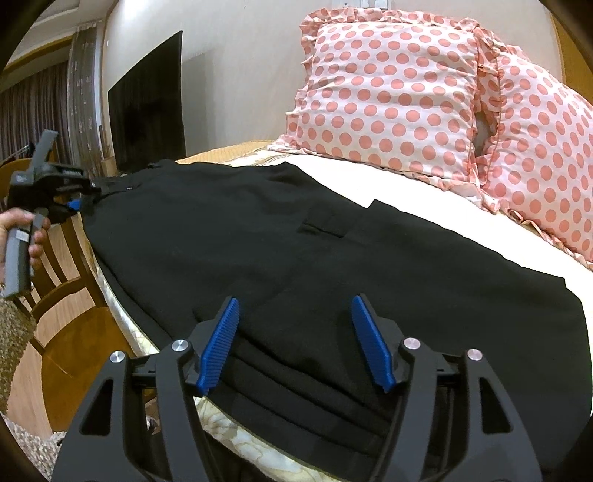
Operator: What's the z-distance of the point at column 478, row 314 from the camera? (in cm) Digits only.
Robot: 11.6
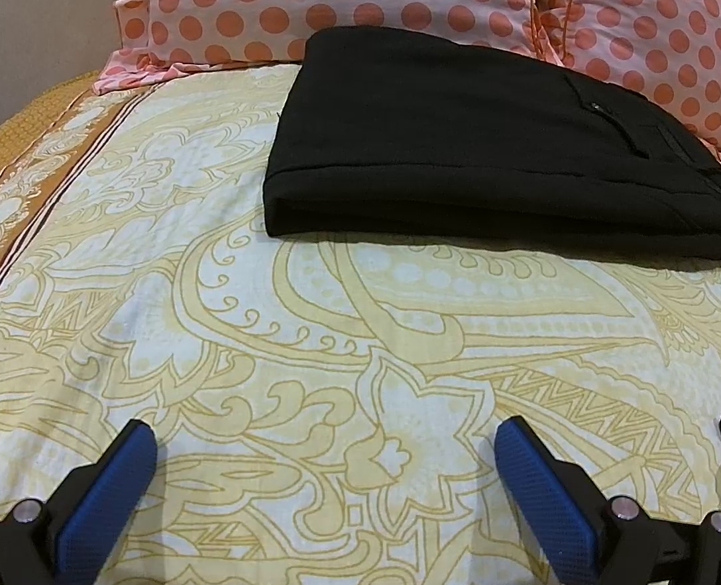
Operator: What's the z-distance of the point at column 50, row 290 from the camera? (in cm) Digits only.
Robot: 14.2
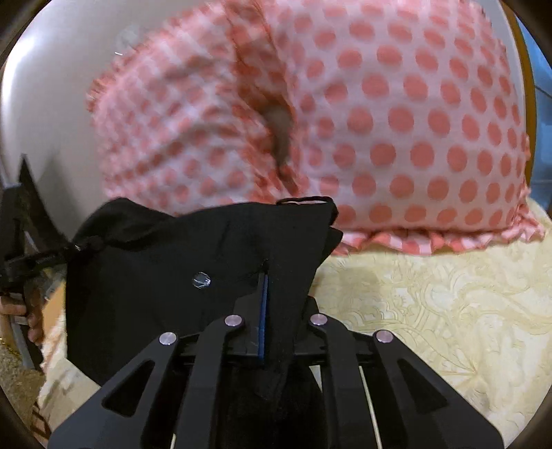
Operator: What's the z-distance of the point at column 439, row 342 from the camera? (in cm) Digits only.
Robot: 12.8
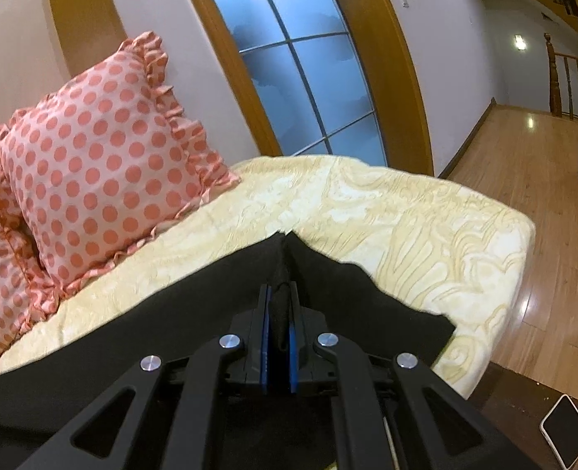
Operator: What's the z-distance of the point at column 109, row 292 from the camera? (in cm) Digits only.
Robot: 28.8
